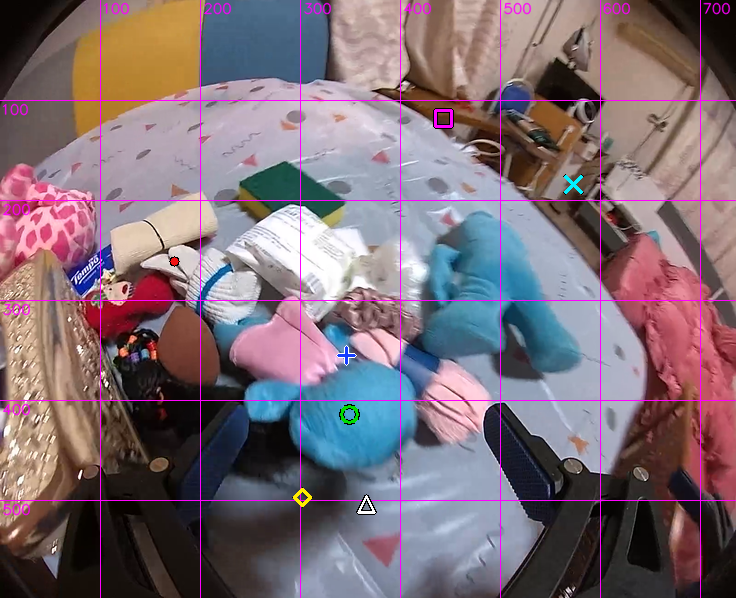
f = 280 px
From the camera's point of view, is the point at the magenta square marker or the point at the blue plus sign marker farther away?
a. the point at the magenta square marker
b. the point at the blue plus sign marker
a
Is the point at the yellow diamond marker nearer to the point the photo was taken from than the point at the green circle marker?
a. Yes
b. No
b
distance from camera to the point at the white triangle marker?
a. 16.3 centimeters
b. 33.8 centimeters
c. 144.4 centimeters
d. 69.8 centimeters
a
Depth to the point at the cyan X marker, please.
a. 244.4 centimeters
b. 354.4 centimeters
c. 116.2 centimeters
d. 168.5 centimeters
d
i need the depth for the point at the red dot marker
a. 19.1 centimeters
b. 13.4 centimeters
a
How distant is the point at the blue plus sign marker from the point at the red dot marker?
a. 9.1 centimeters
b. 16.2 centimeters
b
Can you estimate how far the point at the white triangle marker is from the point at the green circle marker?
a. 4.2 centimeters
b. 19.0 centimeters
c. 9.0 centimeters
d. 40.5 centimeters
c
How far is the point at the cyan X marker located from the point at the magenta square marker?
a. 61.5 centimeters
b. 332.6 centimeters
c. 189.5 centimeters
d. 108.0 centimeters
c
